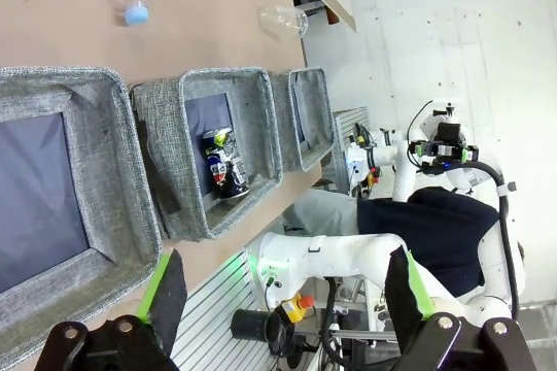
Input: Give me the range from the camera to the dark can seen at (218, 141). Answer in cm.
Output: 58.1 centimetres
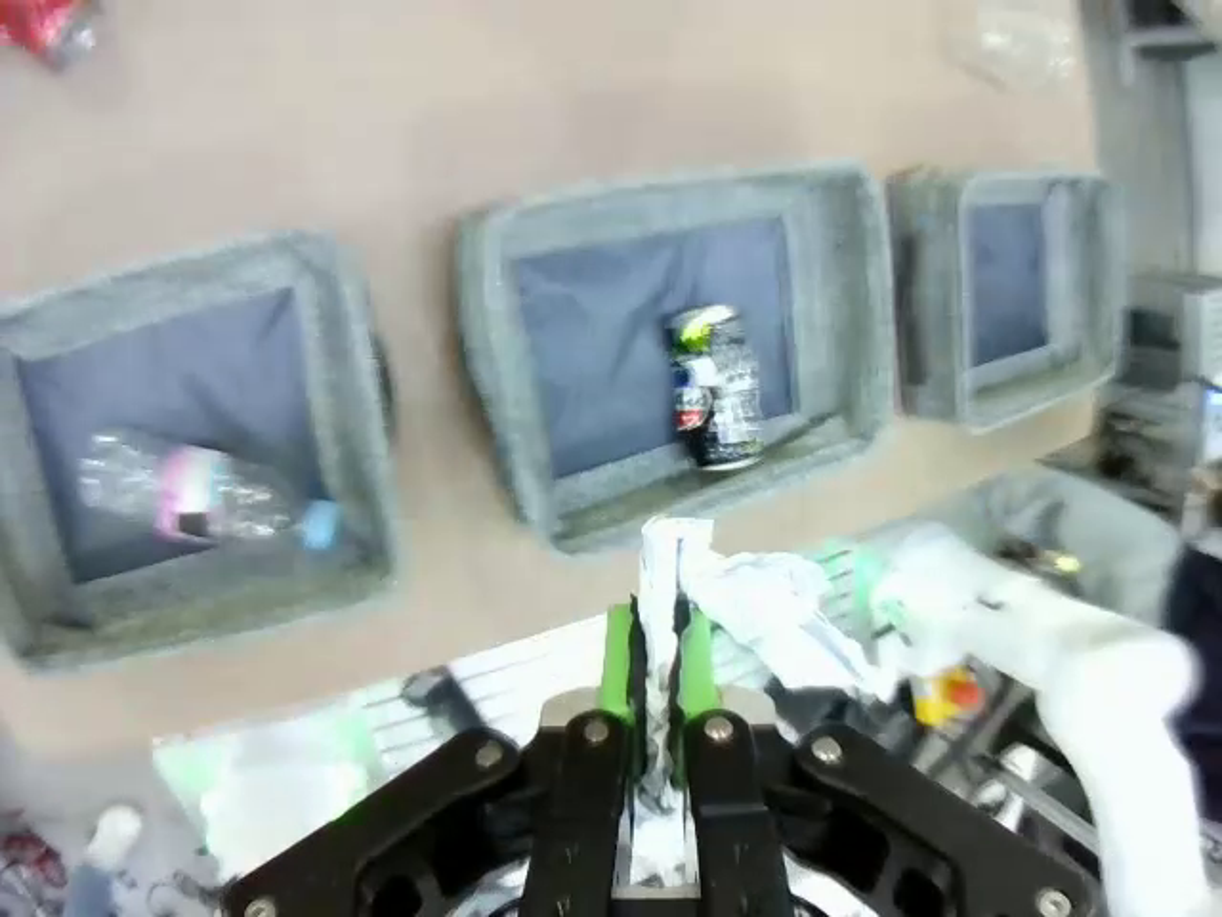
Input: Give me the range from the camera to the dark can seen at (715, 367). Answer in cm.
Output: 47.1 centimetres
